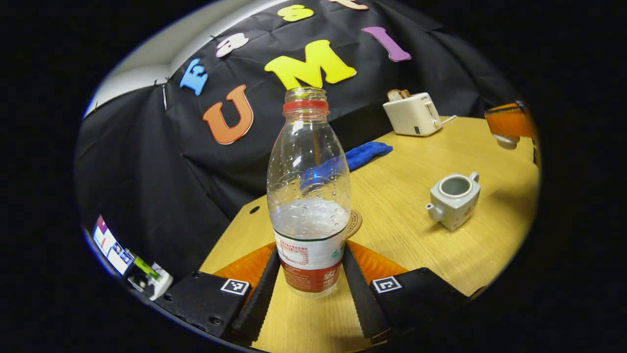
Operator: Between the surface at [373, 172] and the surface at [298, 252], which is nearer the lens?
Robot: The surface at [298, 252]
Operator: Measure how much further back the surface at [222, 143] is relative to the surface at [346, 289].
Robot: 0.481 metres
Operator: How distant is the surface at [298, 252] from the surface at [228, 202]?
Robot: 0.820 metres
Operator: Can you measure the surface at [222, 143] to the surface at [242, 203]?
Robot: 0.372 metres
Operator: For this photo, is the surface at [252, 209] or the surface at [242, 203] closer to the camera?
Robot: The surface at [252, 209]
Operator: The surface at [228, 202] — depth?
Robot: 0.773 metres
Operator: Find the real distance, not the image one, between the surface at [252, 209] and the surface at [373, 172].
Robot: 0.498 metres
